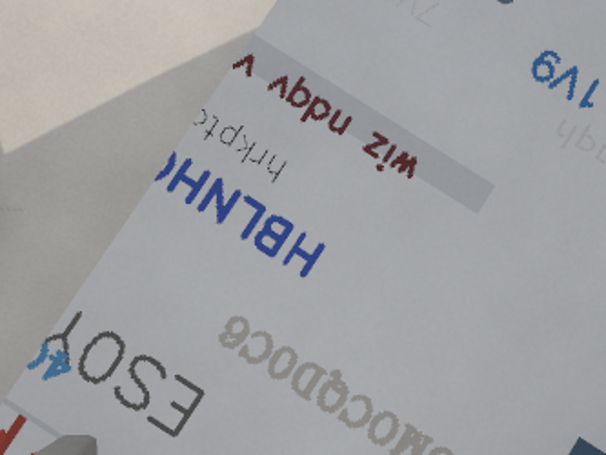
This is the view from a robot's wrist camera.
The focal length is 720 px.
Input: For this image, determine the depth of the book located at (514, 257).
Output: 136 millimetres.
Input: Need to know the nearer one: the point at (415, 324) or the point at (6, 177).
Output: The point at (415, 324).
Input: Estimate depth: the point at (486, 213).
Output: 138 millimetres.
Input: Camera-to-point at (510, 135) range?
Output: 141 millimetres.
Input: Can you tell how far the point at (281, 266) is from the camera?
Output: 137 millimetres.
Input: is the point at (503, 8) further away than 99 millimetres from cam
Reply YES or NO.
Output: YES.
